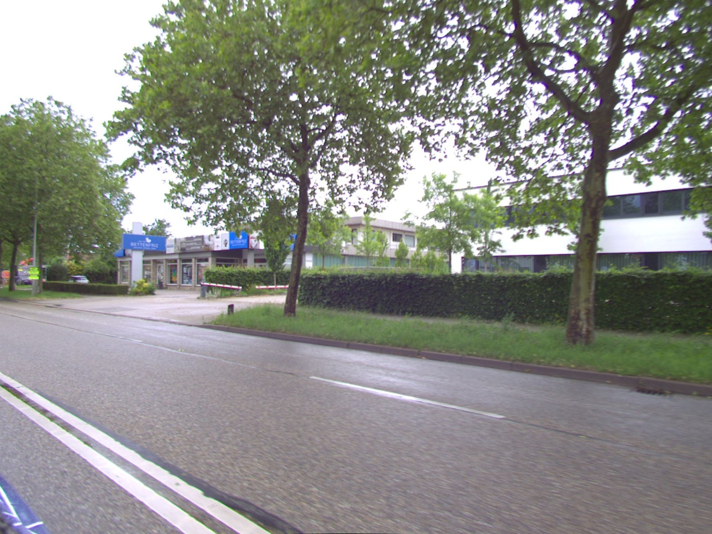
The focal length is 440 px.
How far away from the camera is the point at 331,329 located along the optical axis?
12032 millimetres

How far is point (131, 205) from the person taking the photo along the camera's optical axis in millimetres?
37958

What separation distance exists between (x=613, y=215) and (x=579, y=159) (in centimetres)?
1625

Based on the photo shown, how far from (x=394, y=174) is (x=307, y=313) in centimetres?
574

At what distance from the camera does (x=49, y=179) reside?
3084 centimetres

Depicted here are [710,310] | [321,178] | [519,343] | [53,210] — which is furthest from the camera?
[53,210]

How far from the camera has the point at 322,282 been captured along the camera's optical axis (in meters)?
20.0

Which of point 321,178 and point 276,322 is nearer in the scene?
point 276,322

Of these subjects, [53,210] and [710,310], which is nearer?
[710,310]

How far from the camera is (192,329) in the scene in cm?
1416

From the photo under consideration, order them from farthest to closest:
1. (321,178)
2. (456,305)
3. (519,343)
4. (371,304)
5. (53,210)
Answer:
(53,210), (321,178), (371,304), (456,305), (519,343)

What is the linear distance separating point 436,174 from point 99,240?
88.9 ft

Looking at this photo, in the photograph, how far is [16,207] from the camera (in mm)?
31052

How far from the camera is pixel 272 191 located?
58.7 feet

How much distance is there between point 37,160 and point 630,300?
36.0 meters

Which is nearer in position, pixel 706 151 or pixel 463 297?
pixel 706 151

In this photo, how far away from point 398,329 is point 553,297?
18.2ft

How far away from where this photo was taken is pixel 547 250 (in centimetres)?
2862

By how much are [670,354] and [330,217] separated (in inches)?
499

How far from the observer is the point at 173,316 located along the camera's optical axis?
1865 cm

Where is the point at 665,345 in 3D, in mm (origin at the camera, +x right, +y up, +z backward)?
(6062, -1484, -8792)

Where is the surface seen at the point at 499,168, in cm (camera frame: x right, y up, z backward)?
(334, 222, -1039)

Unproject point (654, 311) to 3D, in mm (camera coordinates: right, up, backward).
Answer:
(8080, -1164, -12153)
